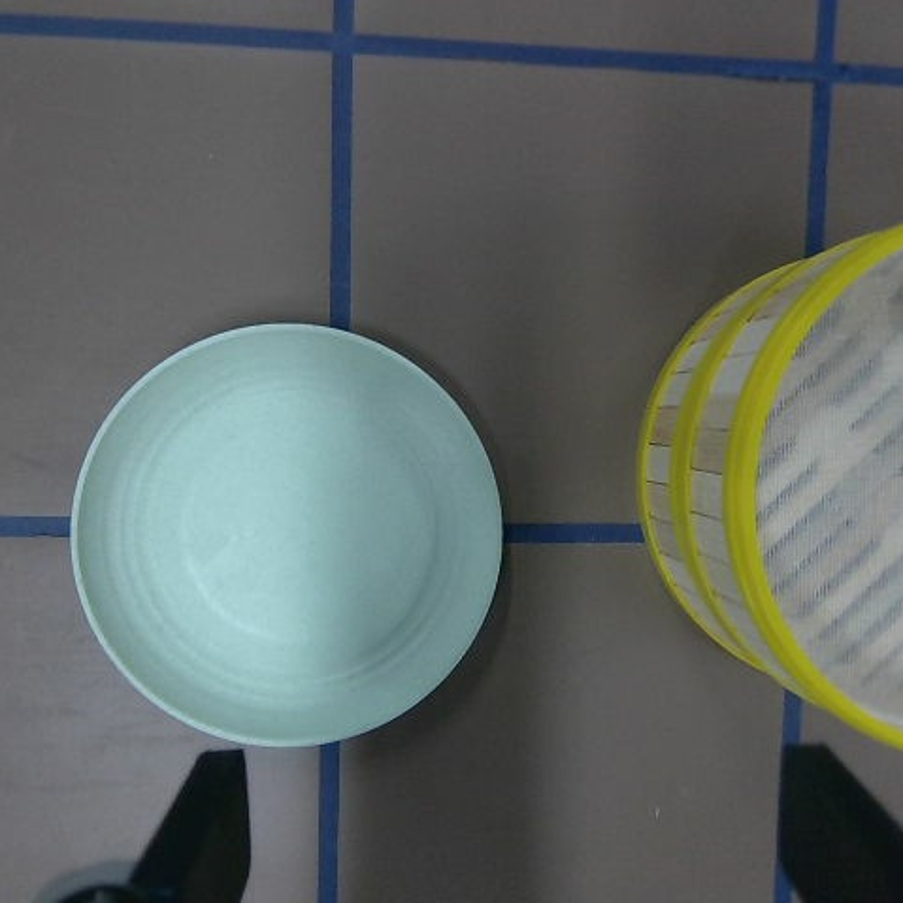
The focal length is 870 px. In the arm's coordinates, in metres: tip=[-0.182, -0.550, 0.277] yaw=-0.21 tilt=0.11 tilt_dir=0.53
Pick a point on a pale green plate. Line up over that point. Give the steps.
Pale green plate: at (287, 517)
Going straight down, the gripper lands at: (423, 549)
Error right in the image ≈ -0.067 m
Error up in the image ≈ 0.017 m
Image right, in the arm's axes = (cos(yaw), sin(yaw)) = (cos(-0.21), sin(-0.21)) = (0.978, -0.208)
Image up, in the arm's axes = (-sin(yaw), cos(yaw)) = (0.208, 0.978)
Move = error right × image right + error up × image up = -0.067 × (0.978, -0.208) + 0.017 × (0.208, 0.978) = (-0.062, 0.031) m
New position = tip + move = (-0.182, -0.550) + (-0.062, 0.031) = (-0.244, -0.519) m
Distance to move = √((-0.062)² + 0.031²) = 0.069 m
Lined up already (within 0.02 m)? 0.069 ≥ 0.02, so no
